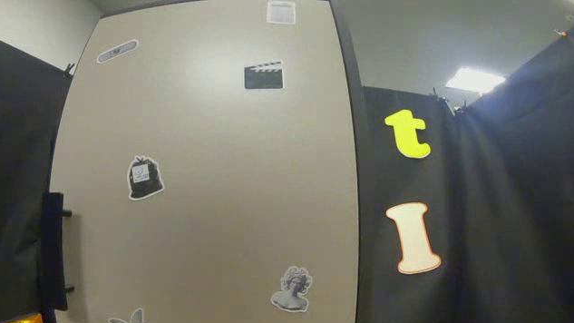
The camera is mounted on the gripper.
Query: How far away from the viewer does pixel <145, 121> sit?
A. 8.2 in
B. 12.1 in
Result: B
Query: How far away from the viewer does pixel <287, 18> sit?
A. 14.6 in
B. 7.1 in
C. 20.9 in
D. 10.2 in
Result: A
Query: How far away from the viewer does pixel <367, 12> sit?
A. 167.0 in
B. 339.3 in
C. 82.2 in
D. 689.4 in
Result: C
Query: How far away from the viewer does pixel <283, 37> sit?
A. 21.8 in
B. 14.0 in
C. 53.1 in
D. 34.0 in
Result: B
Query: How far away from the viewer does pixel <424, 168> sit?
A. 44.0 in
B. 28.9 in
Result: A
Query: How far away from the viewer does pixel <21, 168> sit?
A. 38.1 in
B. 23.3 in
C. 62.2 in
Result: B
